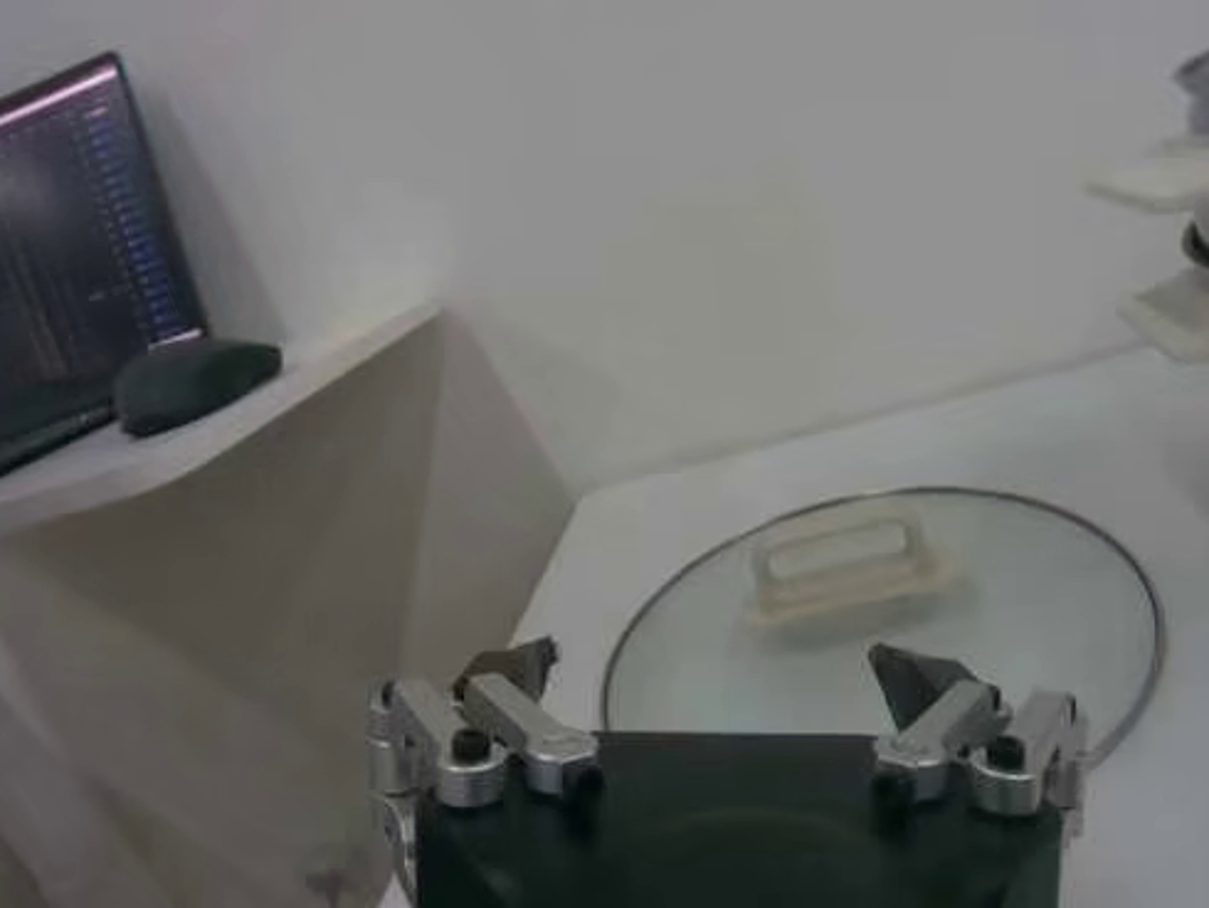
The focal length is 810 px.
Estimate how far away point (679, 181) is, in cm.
61.9
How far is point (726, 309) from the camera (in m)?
0.654
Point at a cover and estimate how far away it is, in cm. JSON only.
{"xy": [882, 623], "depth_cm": 41.9}
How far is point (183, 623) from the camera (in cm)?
84.5
